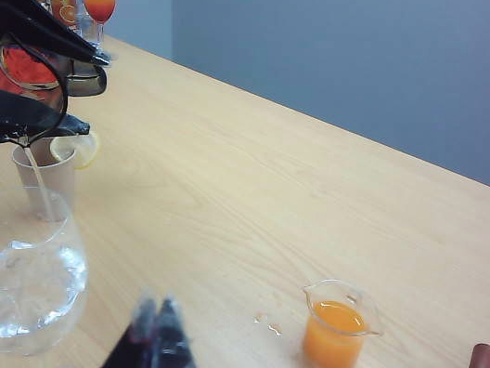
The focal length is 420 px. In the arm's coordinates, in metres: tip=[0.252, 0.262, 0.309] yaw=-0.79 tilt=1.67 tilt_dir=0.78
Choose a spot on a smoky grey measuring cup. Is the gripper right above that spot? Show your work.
Smoky grey measuring cup: at (12, 93)
Going straight down, the gripper lands: below the picture
Offset right in the picture ≈ -0.103 m
Offset up in the picture ≈ 0.166 m
Picture right, in the arm's axes = (cos(yaw), sin(yaw)) = (cos(-0.79), sin(-0.79)) = (0.704, -0.710)
Picture up, in the arm's axes = (-sin(yaw), cos(yaw)) = (0.710, 0.704)
Move = offset right × picture right + offset up × picture up = -0.103 × (0.704, -0.710) + 0.166 × (0.710, 0.704) = (0.045, 0.190) m
New position = tip + move = (0.252, 0.262) + (0.045, 0.190) = (0.297, 0.452) m
Length of the move = √(0.045² + 0.190²) = 0.195 m
Lined up (within 0.02 m)? 0.195 ≥ 0.02, so no
